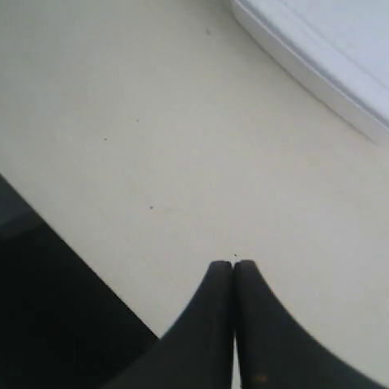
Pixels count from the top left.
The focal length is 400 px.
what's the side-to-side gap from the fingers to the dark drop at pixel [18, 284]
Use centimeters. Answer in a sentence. Relative to the jaws, the side-to-side position of the dark drop at pixel [18, 284] is 16.8 centimeters left.
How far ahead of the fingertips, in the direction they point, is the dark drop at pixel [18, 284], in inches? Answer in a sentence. Along the tool axis, the dark drop at pixel [18, 284] sits beyond the tool tip by 7.0 inches.
